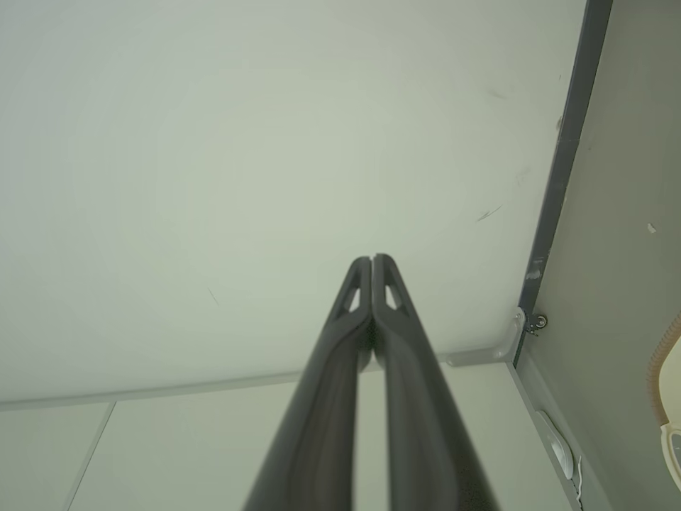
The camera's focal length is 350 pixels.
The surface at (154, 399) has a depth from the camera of 1.033 m.
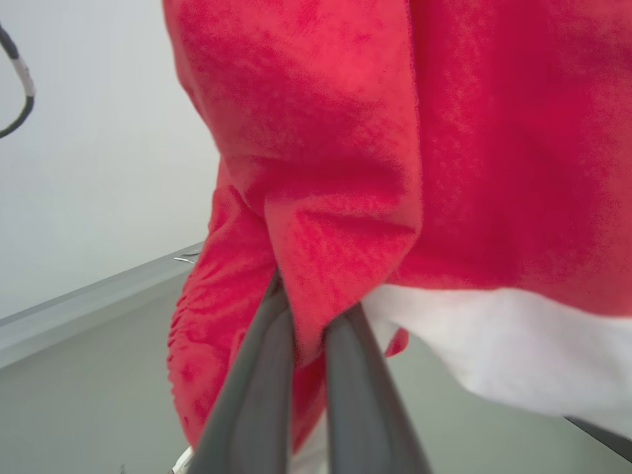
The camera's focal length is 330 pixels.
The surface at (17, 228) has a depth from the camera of 0.501 m.
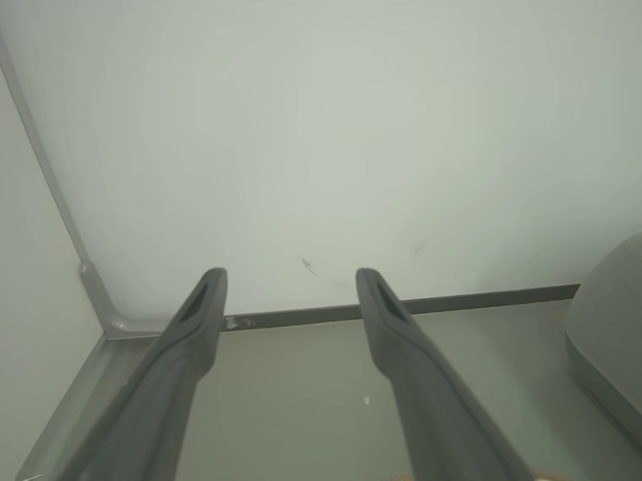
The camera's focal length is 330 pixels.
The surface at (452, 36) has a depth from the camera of 0.551 m.
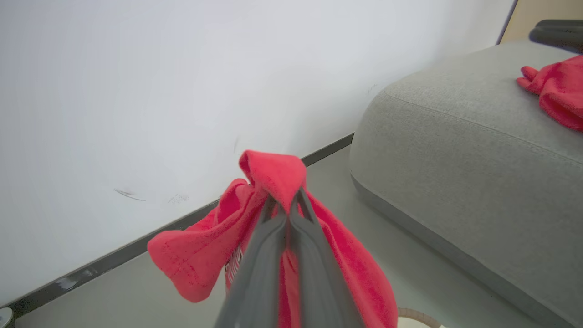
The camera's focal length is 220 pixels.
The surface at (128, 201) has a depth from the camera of 0.467 m.
